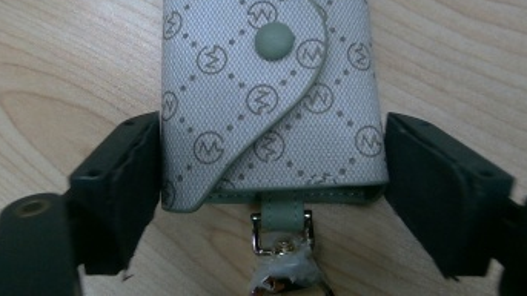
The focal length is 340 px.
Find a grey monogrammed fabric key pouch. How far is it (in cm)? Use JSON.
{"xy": [272, 128], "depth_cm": 8.0}
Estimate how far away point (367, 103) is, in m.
0.08
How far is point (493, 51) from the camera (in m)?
0.11
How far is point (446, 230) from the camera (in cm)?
6.9
